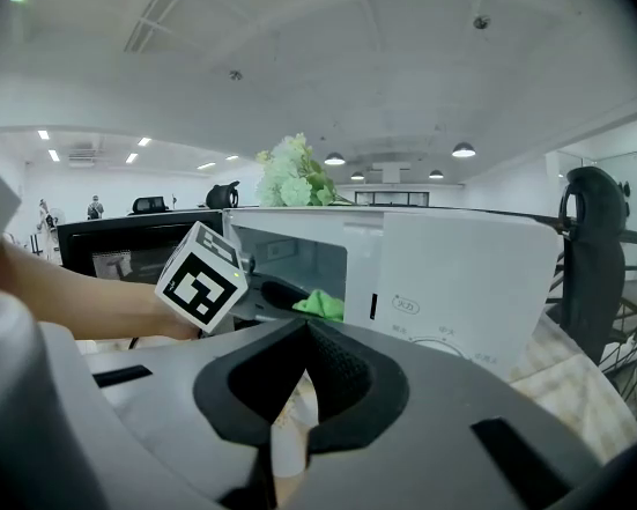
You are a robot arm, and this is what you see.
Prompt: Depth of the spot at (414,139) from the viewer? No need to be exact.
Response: About 4.49 m.

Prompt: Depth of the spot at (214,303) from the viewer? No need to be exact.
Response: About 0.14 m.

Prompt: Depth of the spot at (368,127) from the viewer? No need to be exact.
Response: About 4.23 m.

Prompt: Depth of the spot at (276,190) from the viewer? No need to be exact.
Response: About 0.26 m.

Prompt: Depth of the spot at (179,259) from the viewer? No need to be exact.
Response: About 0.12 m.

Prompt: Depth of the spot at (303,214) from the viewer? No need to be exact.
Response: About 0.17 m.

